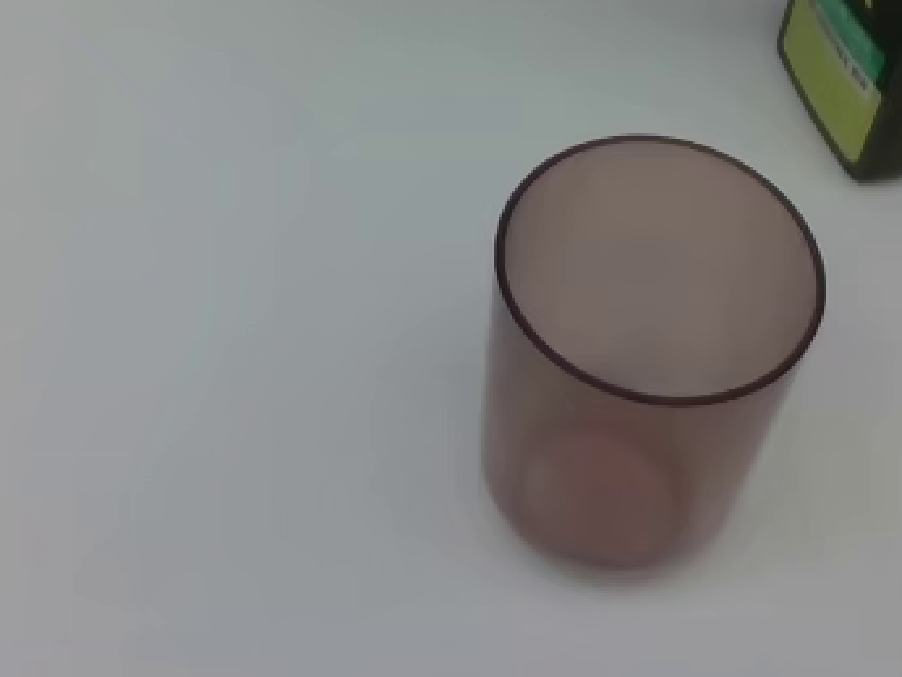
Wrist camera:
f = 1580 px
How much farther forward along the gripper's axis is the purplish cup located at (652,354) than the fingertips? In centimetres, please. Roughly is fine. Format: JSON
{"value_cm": 24}
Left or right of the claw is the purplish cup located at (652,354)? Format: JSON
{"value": "right"}
